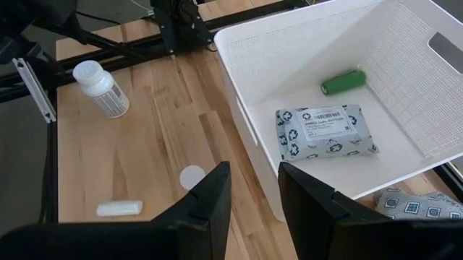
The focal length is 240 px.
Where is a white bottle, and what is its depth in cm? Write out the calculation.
Pixel: (100, 87)
Opposite edges: (78, 64), (125, 111)
Apparent size = sqrt((125 - 78)^2 + (111 - 64)^2) = 66 px
Physical size: about 13.7 cm
Depth = focal length * physical size / apparent size = 240 * 13.7 / 66 = 49.8 cm
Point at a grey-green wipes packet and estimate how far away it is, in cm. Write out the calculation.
Pixel: (323, 132)
Opposite edges: (277, 136), (368, 128)
Apparent size = sqrt((368 - 277)^2 + (136 - 128)^2) = 91 px
Physical size: about 18.0 cm
Depth = focal length * physical size / apparent size = 240 * 18.0 / 91 = 47.5 cm
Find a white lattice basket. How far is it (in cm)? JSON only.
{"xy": [291, 49], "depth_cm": 44.5}
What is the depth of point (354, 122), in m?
0.473
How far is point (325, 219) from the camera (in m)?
0.062
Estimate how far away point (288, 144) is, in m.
0.469
